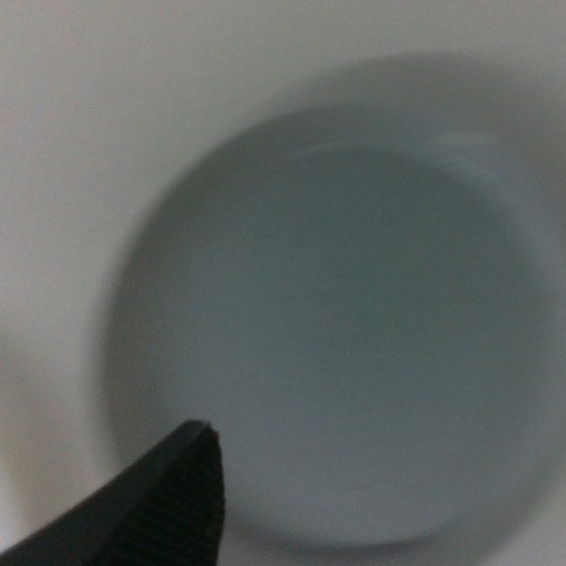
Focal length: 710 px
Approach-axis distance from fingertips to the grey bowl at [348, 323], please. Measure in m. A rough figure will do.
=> 0.16 m
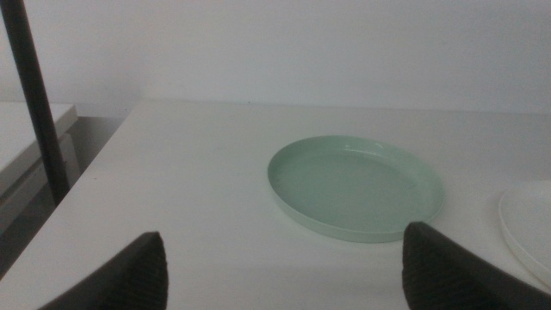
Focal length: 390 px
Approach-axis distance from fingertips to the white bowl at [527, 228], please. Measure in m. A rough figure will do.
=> 0.23 m
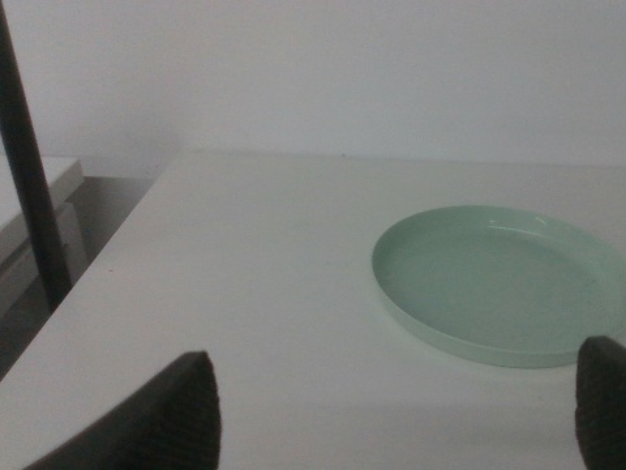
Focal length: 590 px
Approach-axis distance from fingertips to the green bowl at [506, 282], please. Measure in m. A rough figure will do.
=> 0.29 m
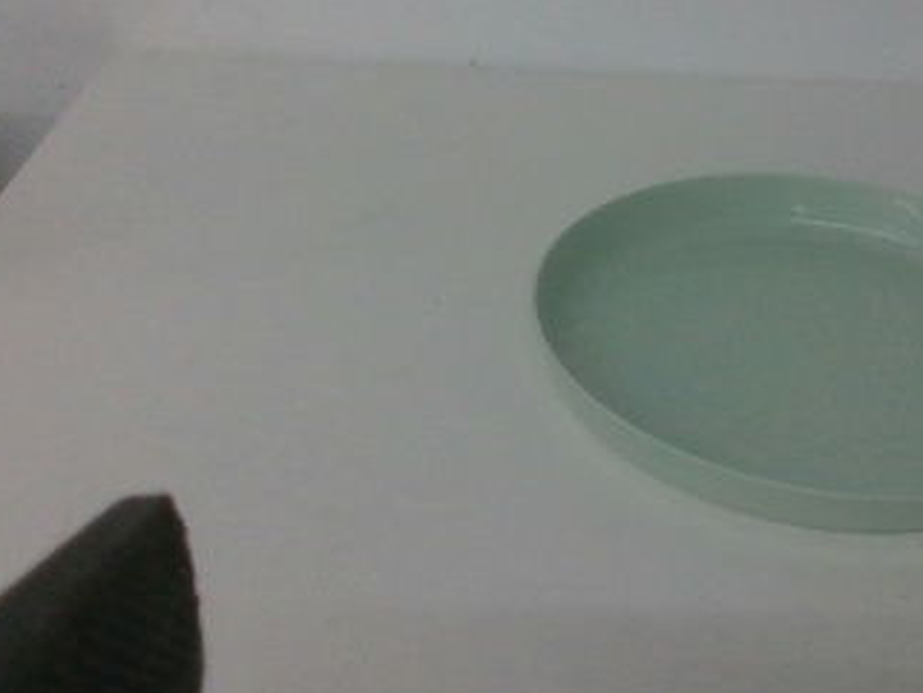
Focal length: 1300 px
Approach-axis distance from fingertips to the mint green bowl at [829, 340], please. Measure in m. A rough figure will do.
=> 0.29 m
